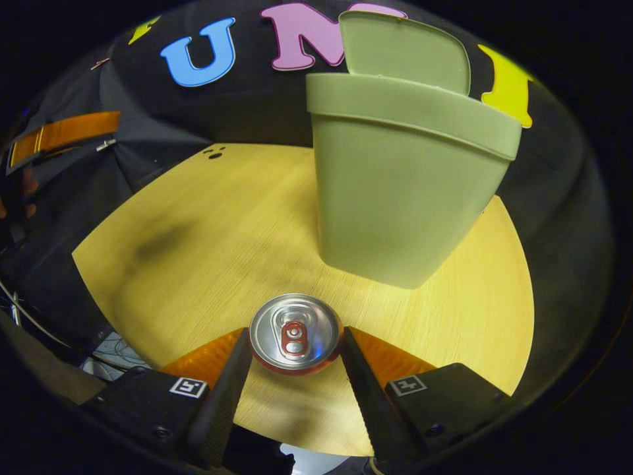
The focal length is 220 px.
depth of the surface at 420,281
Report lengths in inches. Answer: 10.0 inches.
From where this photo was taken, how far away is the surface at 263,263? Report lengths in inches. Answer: 12.1 inches or so.
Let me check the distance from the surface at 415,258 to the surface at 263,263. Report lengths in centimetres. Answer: approx 21.2 centimetres
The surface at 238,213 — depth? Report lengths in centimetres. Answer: 39.7 centimetres or so.
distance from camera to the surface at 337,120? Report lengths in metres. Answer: Approximately 0.149 metres.
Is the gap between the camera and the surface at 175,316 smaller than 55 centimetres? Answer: yes
